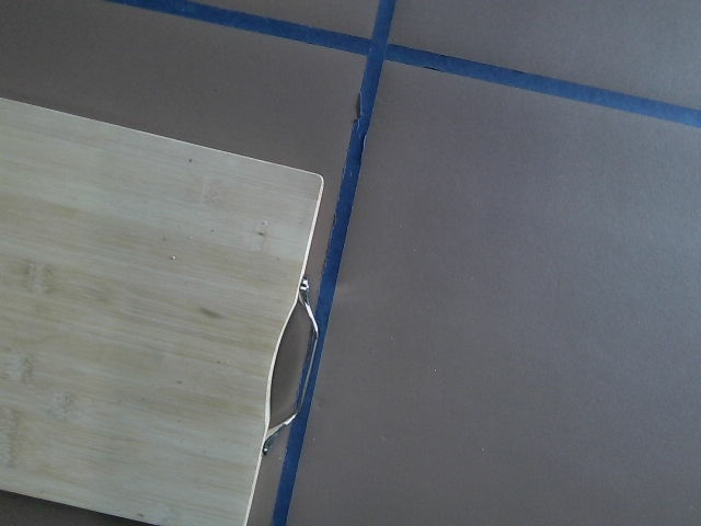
lens-to-point at [566, 76] distance ... 32.1cm
lens-to-point at [141, 384] distance ... 31.7cm
lens-to-point at [664, 242] distance ... 32.9cm
lens-to-point at [279, 185] distance ... 31.2cm
lens-to-point at [638, 316] distance ... 33.2cm
lens-to-point at [352, 413] distance ... 33.3cm
depth reading for the point at [527, 503] ... 33.9cm
distance the point at [566, 76] to the point at [141, 384] ... 33.1cm
